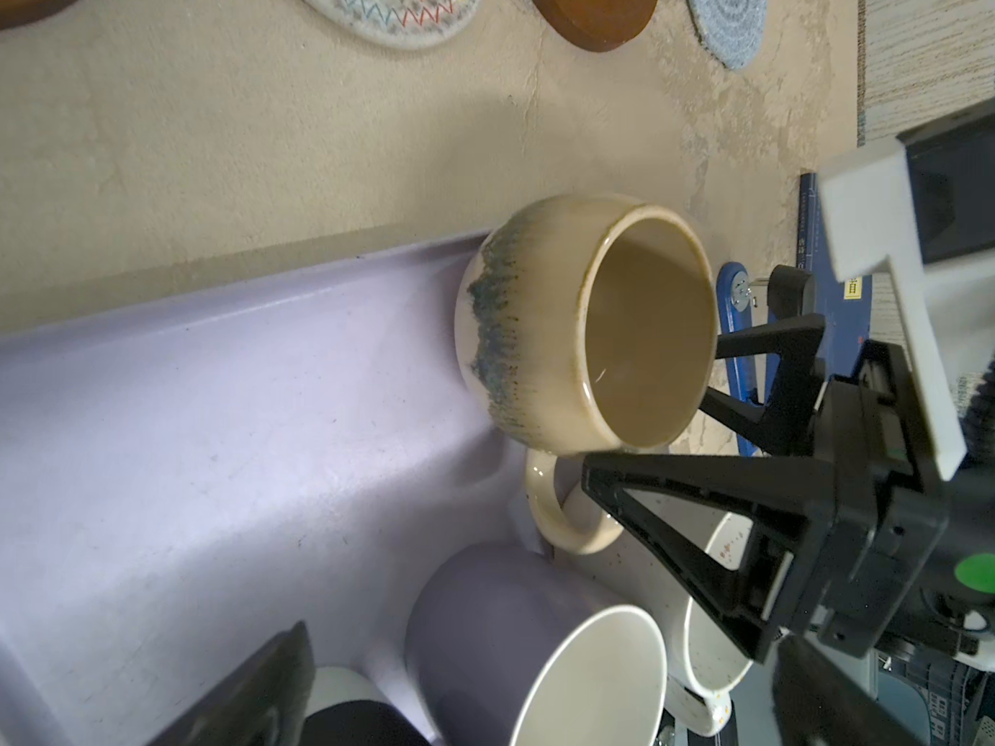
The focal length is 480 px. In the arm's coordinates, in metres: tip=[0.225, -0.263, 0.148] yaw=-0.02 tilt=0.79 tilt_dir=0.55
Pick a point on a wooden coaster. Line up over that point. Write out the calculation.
Wooden coaster: at (593, 3)
Where the gripper would land: (335, 504)
Offset right in the picture ≈ 0.125 m
Offset up in the picture ≈ 0.219 m
Picture right, in the arm's axes = (cos(yaw), sin(yaw)) = (cos(-0.02), sin(-0.02)) = (1.000, -0.020)
Picture up, in the arm's axes = (-sin(yaw), cos(yaw)) = (0.020, 1.000)
Move = offset right * picture right + offset up * picture up = 0.125 * (1.000, -0.020) + 0.219 * (0.020, 1.000) = (0.129, 0.216) m
Goal = tip + move = (0.225, -0.263) + (0.129, 0.216) = (0.354, -0.047) m
Distance to move = sqrt(0.129^2 + 0.216^2) = 0.252 m
Lined up to begin with (within 0.02 m)? 0.252 >= 0.02, so no
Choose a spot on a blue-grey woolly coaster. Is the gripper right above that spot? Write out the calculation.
Blue-grey woolly coaster: at (723, 24)
Where the gripper would land: (335, 504)
Offset right in the picture ≈ 0.250 m
Offset up in the picture ≈ 0.258 m
Picture right, in the arm's axes = (cos(yaw), sin(yaw)) = (cos(-0.02), sin(-0.02)) = (1.000, -0.020)
Picture up, in the arm's axes = (-sin(yaw), cos(yaw)) = (0.020, 1.000)
Move = offset right * picture right + offset up * picture up = 0.250 * (1.000, -0.020) + 0.258 * (0.020, 1.000) = (0.255, 0.253) m
Goal = tip + move = (0.225, -0.263) + (0.255, 0.253) = (0.480, -0.010) m
Distance to move = sqrt(0.255^2 + 0.253^2) = 0.359 m
Lined up (within 0.02 m)? 0.359 >= 0.02, so no
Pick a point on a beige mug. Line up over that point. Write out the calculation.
Beige mug: at (536, 309)
Where the gripper would land: (335, 504)
Offset right in the picture ≈ 0.041 m
Offset up in the picture ≈ 0.070 m
Picture right, in the arm's axes = (cos(yaw), sin(yaw)) = (cos(-0.02), sin(-0.02)) = (1.000, -0.020)
Picture up, in the arm's axes = (-sin(yaw), cos(yaw)) = (0.020, 1.000)
Move = offset right * picture right + offset up * picture up = 0.041 * (1.000, -0.020) + 0.070 * (0.020, 1.000) = (0.042, 0.069) m
Goal = tip + move = (0.225, -0.263) + (0.042, 0.069) = (0.267, -0.194) m
Distance to move = sqrt(0.042^2 + 0.069^2) = 0.081 m
Lined up to begin with (within 0.02 m)? 0.081 >= 0.02, so no
